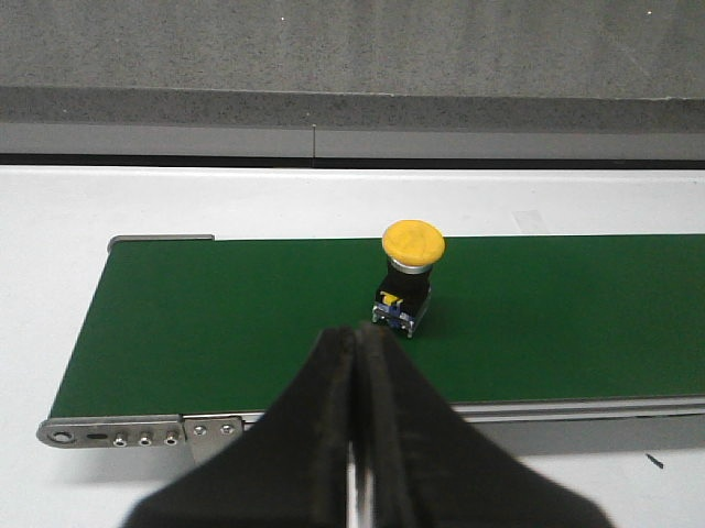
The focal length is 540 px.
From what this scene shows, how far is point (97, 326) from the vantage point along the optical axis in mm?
360

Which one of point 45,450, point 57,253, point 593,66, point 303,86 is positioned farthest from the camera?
point 593,66

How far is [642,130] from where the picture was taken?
0.600 metres

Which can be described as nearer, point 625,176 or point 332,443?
point 332,443

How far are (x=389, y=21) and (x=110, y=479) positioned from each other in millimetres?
587

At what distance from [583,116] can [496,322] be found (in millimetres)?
315

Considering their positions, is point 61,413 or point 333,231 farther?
point 333,231

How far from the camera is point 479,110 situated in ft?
1.866

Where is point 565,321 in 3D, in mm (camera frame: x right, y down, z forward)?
(148, 57, 378)

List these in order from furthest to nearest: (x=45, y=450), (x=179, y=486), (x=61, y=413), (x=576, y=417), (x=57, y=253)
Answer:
1. (x=57, y=253)
2. (x=45, y=450)
3. (x=576, y=417)
4. (x=61, y=413)
5. (x=179, y=486)

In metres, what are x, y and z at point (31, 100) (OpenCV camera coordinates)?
(-0.319, -0.138, 0.539)

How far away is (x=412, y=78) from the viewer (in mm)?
578

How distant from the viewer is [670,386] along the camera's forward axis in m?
0.342

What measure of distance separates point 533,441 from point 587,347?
80mm

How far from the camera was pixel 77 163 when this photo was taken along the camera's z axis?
0.598 metres

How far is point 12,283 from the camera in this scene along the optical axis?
0.467 metres

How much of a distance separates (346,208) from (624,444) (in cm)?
32.2

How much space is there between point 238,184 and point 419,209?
0.197 metres

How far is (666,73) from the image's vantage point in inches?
24.30

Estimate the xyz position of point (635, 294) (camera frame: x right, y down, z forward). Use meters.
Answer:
(0.207, 0.040, 0.400)

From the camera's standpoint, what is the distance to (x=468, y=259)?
42.1 cm

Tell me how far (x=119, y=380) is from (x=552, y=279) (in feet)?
1.006

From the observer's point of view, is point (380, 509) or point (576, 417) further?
point (576, 417)
